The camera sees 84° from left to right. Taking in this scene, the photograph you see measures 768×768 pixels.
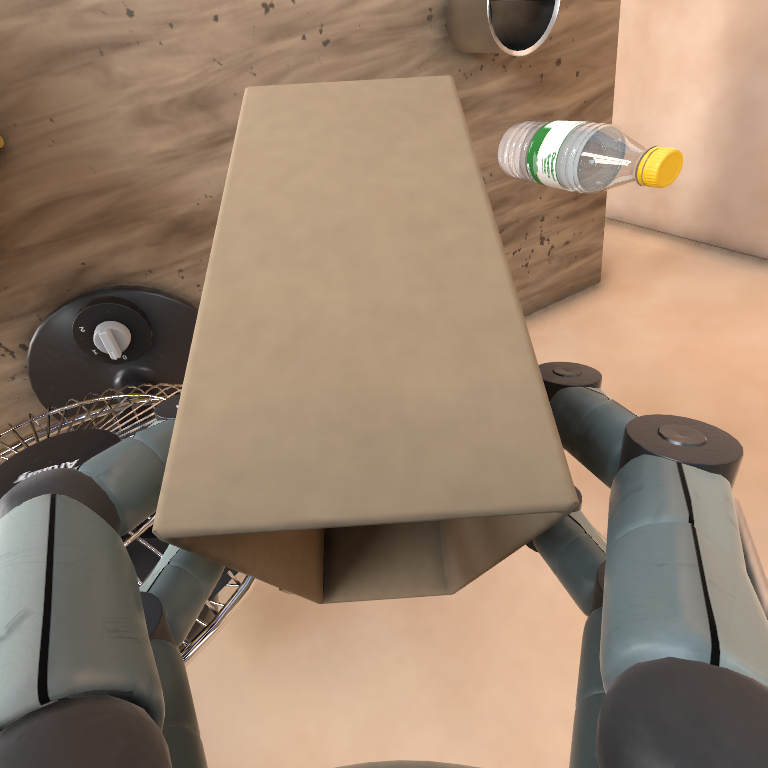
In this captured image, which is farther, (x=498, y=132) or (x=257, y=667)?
(x=498, y=132)

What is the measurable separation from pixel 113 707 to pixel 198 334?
0.05m

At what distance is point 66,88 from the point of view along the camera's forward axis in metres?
0.36

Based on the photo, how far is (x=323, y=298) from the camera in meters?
0.08

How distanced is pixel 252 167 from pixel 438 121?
0.162 ft

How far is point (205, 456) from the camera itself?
0.06 metres

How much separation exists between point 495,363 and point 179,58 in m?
0.46

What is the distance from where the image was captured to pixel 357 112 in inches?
4.45

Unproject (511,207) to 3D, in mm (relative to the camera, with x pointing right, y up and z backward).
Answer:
(173, 239, -573)

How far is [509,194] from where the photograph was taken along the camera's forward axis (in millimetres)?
562

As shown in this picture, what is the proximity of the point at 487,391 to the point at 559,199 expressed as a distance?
24.81 inches

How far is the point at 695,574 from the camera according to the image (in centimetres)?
4.8

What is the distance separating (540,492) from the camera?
60 mm

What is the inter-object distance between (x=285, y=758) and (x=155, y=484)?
35.8 centimetres

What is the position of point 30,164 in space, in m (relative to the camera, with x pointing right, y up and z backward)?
(-0.313, 0.194, -0.374)

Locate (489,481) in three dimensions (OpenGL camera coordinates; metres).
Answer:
(0.015, -0.014, -0.061)

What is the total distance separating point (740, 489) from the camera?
39.2cm

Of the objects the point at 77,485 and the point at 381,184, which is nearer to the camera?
the point at 77,485

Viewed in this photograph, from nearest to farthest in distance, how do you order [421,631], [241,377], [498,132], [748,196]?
[241,377], [421,631], [498,132], [748,196]

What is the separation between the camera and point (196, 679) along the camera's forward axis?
0.38 meters

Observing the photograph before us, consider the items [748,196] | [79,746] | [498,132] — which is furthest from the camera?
[748,196]

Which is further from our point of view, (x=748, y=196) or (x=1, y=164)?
(x=748, y=196)

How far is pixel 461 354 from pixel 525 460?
0.02m
